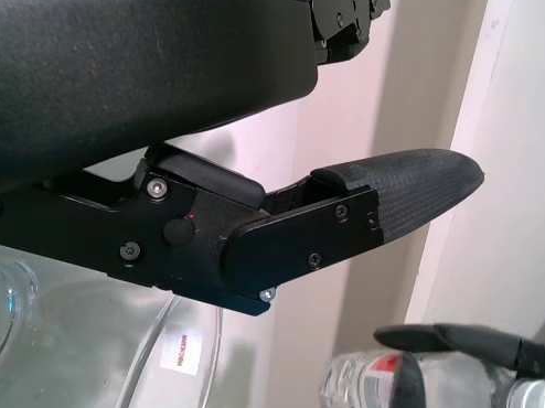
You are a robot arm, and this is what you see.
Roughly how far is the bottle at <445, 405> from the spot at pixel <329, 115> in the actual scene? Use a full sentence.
From the bottle at <445, 405> to the spot at pixel <329, 115> it is 41.0 cm.
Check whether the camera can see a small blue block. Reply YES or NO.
NO
